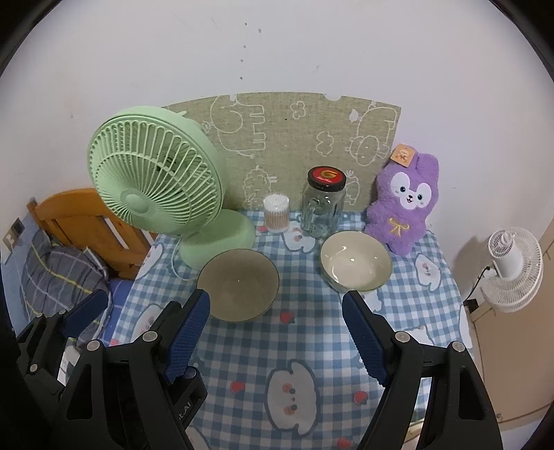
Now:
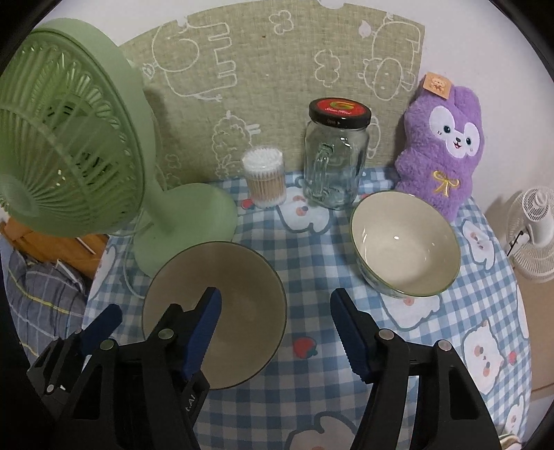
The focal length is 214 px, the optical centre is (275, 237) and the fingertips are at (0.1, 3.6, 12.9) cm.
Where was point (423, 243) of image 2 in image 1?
[372, 265]
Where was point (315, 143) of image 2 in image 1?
[309, 197]
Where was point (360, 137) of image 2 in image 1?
[338, 196]
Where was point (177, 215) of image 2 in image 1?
[216, 229]
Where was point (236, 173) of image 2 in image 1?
[257, 206]
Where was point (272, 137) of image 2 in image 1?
[284, 186]
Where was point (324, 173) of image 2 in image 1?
[313, 216]
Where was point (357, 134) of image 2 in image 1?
[336, 194]
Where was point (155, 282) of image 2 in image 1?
[204, 270]
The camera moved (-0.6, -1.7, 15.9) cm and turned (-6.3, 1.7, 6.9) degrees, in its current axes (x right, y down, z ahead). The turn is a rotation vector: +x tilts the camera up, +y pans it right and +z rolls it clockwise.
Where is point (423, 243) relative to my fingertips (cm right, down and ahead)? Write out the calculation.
In image 1: (372, 265)
Lens distortion: too large to triangulate
Depth ~ 20.5 cm
Right of the camera ~ 17.1 cm
Down from the camera ~ 0.7 cm
Offset = (right, down, depth) - fingertips = (17.1, 0.7, 20.5) - (0.1, 3.6, 12.9) = (17.0, -2.9, 7.6) cm
Between the fingers? no
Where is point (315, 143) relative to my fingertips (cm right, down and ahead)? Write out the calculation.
In image 1: (309, 197)
Lens distortion: too large to triangulate
Depth ~ 22.1 cm
Right of the camera ~ 4.5 cm
Down from the camera ~ -10.5 cm
Offset = (right, down, depth) - fingertips = (4.5, -10.5, 22.1) - (0.1, 3.6, 12.9) = (4.4, -14.1, 9.2) cm
Between the fingers? no
